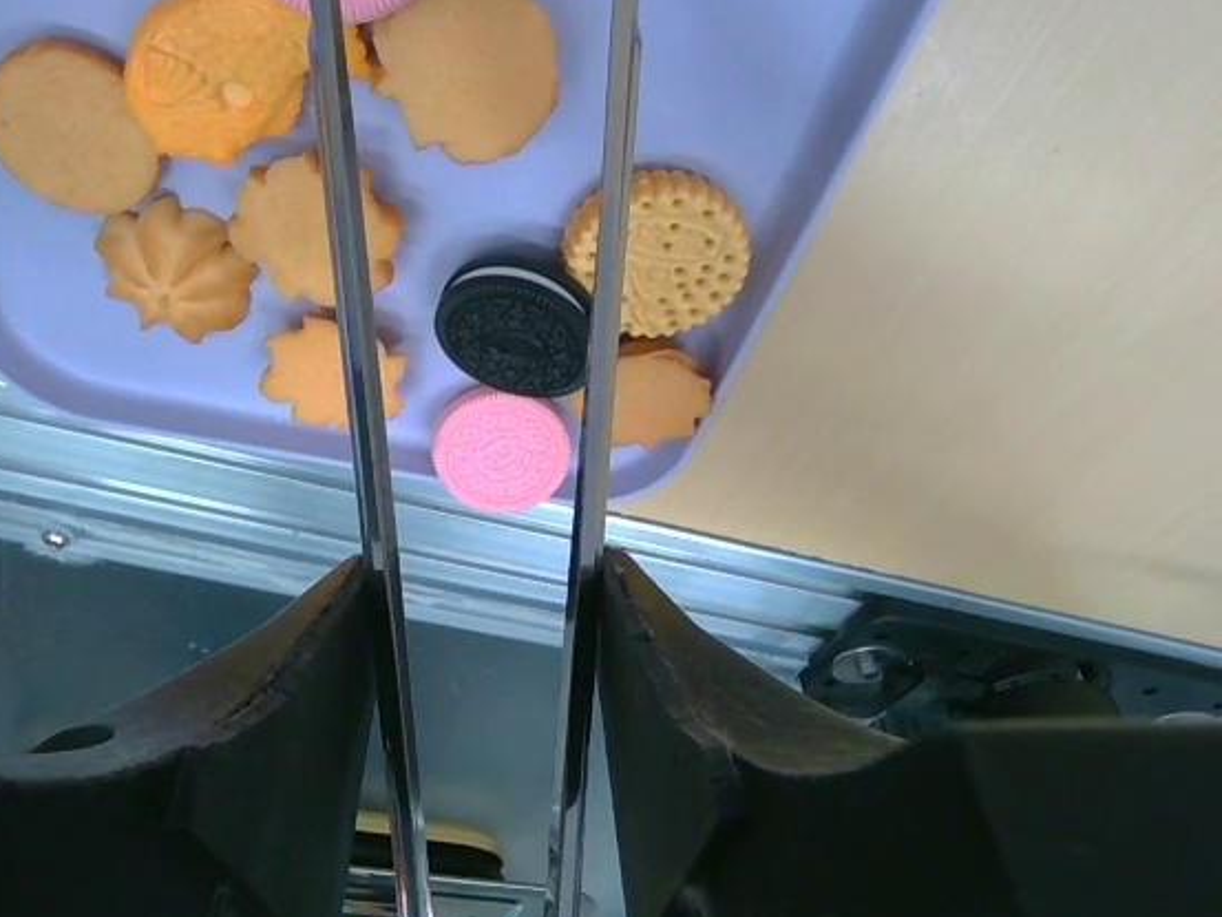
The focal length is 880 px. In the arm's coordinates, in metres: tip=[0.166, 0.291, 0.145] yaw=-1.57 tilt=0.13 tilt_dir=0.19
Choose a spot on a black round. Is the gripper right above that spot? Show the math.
Black round: at (511, 332)
Going straight down, the gripper lands at: (506, 261)
Error right in the image ≈ 0.001 m
Error up in the image ≈ -0.020 m
Image right, in the arm's axes = (cos(yaw), sin(yaw)) = (cos(-1.57), sin(-1.57)) = (0.001, -1.000)
Image up, in the arm's axes = (-sin(yaw), cos(yaw)) = (1.000, 0.001)
Move = error right · image right + error up · image up = 0.001 · (0.001, -1.000) + (-0.020) · (1.000, 0.001) = (-0.020, -0.001) m
New position = tip + move = (0.166, 0.291) + (-0.020, -0.001) = (0.146, 0.290) m
Distance to move = √((-0.020)² + (-0.001)²) = 0.02002 m
Lined up (within 0.02 m)? 0.02002 ≥ 0.02, so no
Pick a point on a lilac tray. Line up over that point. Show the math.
Lilac tray: at (776, 23)
Going straight down, the gripper lands at: (506, 261)
Error right in the image ≈ 0.061 m
Error up in the image ≈ 0.055 m
Image right, in the arm's axes = (cos(yaw), sin(yaw)) = (cos(-1.57), sin(-1.57)) = (0.001, -1.000)
Image up, in the arm's axes = (-sin(yaw), cos(yaw)) = (1.000, 0.001)
Move = error right · image right + error up · image up = 0.061 · (0.001, -1.000) + 0.055 · (1.000, 0.001) = (0.055, -0.061) m
New position = tip + move = (0.166, 0.291) + (0.055, -0.061) = (0.221, 0.230) m
Distance to move = √(0.055² + (-0.061)²) = 0.082 m
Already lined up (within 0.02 m)? 0.082 ≥ 0.02, so no
